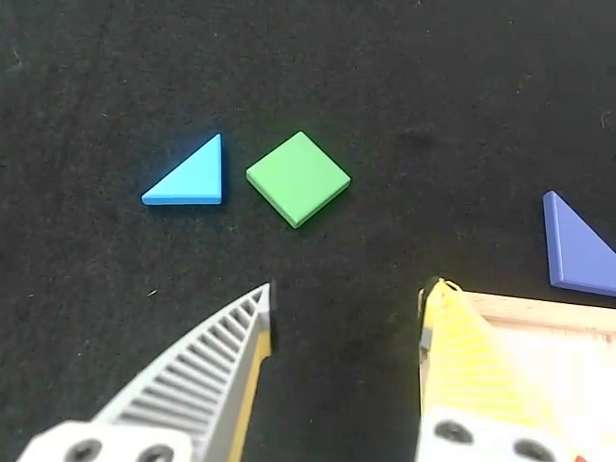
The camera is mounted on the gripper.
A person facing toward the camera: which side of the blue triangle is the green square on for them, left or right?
left
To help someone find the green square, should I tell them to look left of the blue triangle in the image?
no
